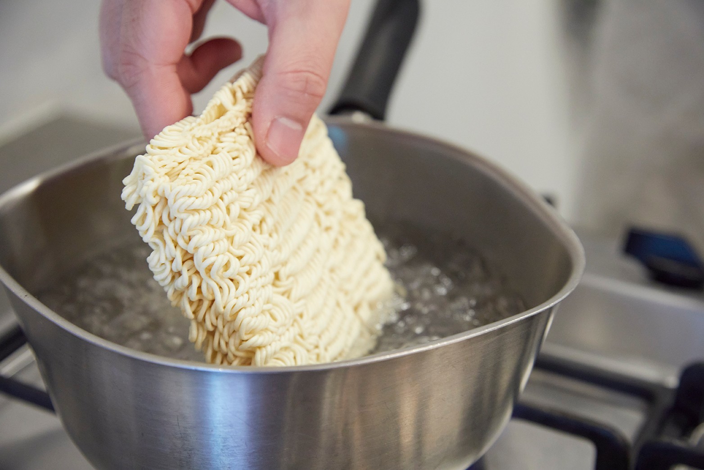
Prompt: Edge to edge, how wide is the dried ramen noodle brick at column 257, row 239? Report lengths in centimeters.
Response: Close to 11.5 cm.

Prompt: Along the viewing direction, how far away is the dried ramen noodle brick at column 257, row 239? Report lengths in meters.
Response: Roughly 0.381 m from the viewpoint.

